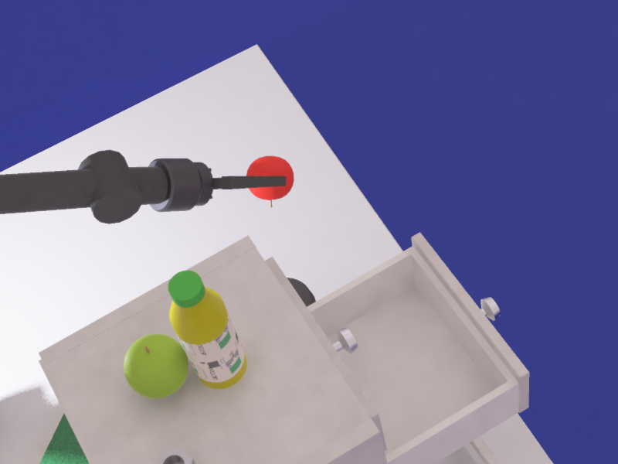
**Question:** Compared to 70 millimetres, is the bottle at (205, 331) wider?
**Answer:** nope

